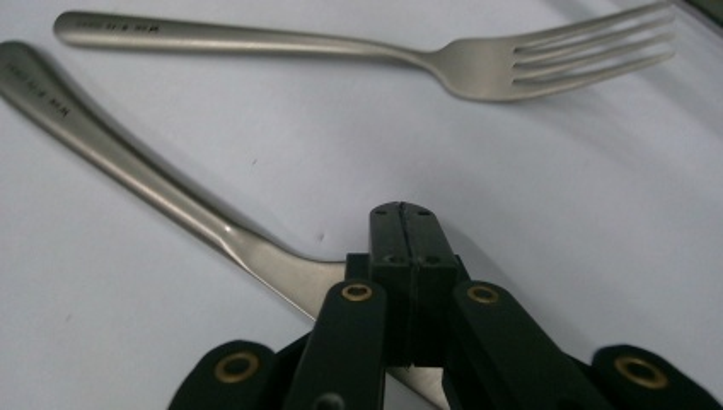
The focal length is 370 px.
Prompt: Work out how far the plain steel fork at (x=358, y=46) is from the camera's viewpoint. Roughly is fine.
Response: That's 12 cm.

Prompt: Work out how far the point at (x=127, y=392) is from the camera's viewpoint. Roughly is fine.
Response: That's 10 cm.

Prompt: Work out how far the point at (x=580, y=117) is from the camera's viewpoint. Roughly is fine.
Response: That's 12 cm.

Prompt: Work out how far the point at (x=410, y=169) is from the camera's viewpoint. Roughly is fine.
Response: That's 11 cm.

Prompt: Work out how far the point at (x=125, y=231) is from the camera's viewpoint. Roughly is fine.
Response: That's 11 cm.

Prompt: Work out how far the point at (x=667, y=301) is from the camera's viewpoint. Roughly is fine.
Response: That's 11 cm.

